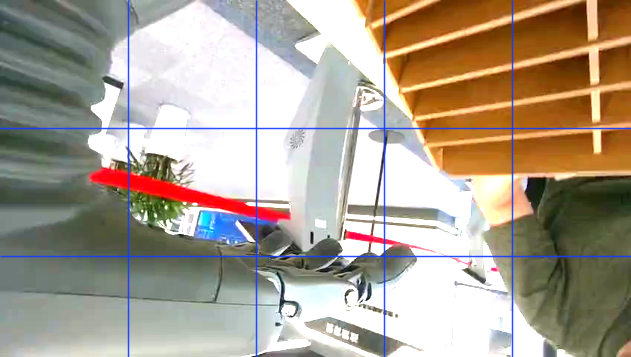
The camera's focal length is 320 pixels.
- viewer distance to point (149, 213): 2.57 m
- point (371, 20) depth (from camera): 0.19 m
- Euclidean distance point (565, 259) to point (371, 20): 0.71 m
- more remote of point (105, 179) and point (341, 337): Point (341, 337)
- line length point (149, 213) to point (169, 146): 0.56 m
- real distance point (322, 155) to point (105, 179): 0.76 m
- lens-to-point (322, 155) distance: 1.33 m
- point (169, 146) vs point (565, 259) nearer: Point (565, 259)
